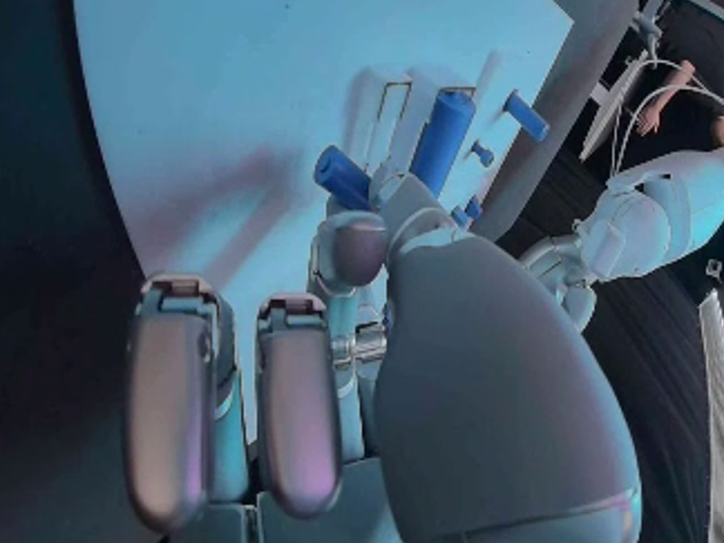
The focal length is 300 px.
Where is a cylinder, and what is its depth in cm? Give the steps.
Location: (441, 144)
Endpoints: (422, 130), (459, 146)
Apparent size = √((459 − 422)² + (146 − 130)²) = 40 px
True size ≈ 2.3 cm
Distance from the camera = focal length × true size ÷ apparent size = 300 × 2.3 ÷ 40 = 17.2 cm
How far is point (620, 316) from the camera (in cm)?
140.5
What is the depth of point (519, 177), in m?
0.533
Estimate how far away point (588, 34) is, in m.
0.325
